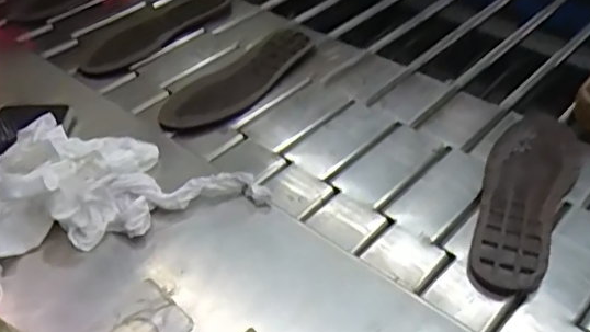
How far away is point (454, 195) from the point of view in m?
0.59

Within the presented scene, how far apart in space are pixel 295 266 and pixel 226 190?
0.10 meters

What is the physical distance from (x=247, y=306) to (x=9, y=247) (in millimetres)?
207

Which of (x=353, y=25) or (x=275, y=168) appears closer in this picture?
(x=275, y=168)

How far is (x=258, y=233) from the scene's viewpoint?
1.649ft

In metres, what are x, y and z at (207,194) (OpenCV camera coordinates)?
(-0.076, 0.025, 0.535)

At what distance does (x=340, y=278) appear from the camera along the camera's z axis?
466 mm

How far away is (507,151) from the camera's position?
0.63m

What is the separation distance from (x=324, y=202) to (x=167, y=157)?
6.21 inches

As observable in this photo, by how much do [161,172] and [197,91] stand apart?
201mm

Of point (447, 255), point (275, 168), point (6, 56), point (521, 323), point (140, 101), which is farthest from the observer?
point (6, 56)

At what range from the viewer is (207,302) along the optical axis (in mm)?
460

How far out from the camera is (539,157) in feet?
2.05

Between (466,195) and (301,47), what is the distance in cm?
33.3

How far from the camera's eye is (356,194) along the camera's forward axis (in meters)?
0.60

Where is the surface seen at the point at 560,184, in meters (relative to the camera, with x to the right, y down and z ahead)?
(0.261, 0.018, 0.599)

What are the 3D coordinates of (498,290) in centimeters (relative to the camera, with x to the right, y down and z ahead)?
(17.0, 10.4, 50.9)

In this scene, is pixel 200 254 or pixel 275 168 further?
pixel 275 168

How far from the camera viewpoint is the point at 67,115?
2.057 feet

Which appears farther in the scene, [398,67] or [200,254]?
[398,67]

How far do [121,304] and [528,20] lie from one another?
0.70m

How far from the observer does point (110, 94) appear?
0.76m

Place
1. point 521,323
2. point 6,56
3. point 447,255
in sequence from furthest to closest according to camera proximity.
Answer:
point 6,56 > point 447,255 > point 521,323
